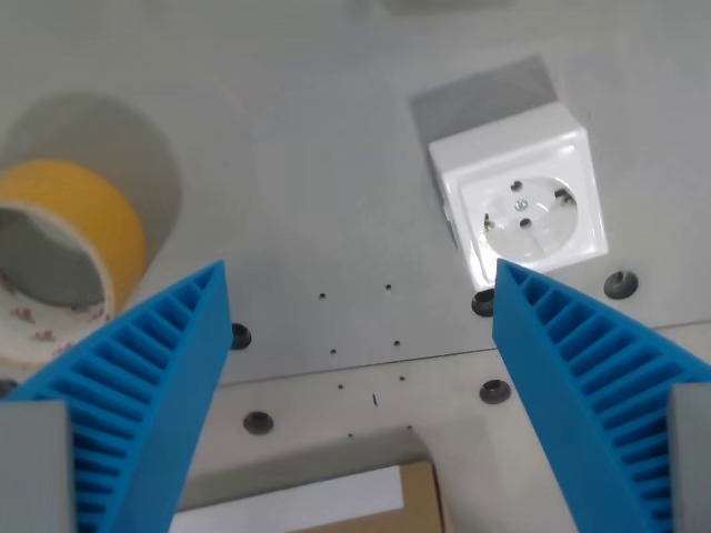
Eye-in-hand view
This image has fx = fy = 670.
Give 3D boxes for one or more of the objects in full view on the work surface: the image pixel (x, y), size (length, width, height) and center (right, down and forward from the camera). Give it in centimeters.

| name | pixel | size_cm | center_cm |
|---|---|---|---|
| white power socket | [521, 189] | [6.2, 5.9, 5.1] | [7.2, -3.4, 31.0] |

